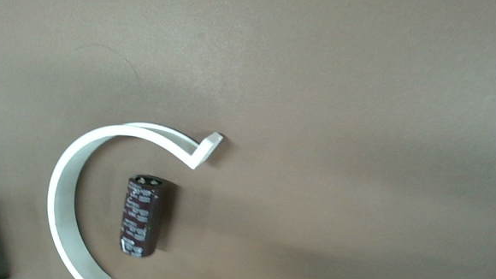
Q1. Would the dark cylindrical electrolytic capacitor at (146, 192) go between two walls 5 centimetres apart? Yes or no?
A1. Yes

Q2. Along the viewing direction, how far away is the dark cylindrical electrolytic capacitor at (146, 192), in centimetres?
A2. Approx. 24.7 centimetres

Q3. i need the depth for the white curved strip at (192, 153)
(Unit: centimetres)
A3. Approx. 23.8 centimetres

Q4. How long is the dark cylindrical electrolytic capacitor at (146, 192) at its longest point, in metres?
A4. Approx. 0.064 metres

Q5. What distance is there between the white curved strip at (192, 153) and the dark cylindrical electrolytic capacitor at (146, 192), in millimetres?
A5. Approx. 46 millimetres

